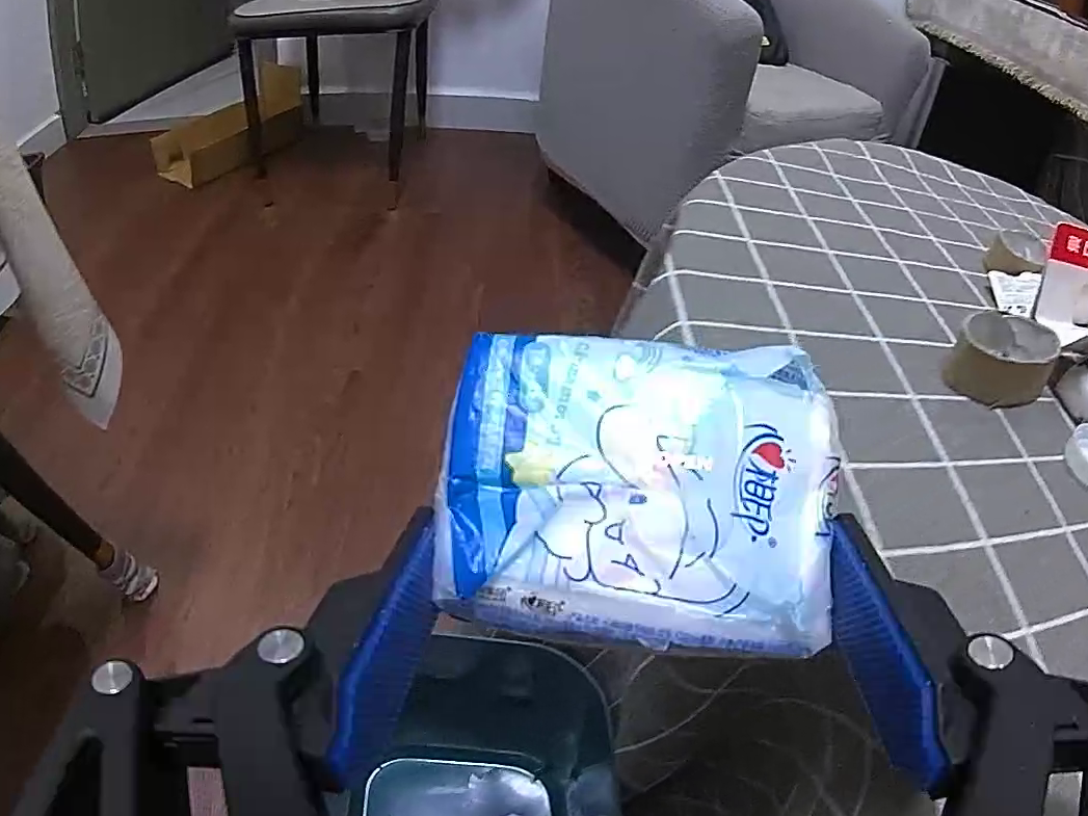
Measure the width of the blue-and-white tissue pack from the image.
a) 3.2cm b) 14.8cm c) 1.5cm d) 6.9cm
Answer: d
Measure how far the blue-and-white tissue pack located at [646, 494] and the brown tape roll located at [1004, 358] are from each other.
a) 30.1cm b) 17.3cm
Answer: b
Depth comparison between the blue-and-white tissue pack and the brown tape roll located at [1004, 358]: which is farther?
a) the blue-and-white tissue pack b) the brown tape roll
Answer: b
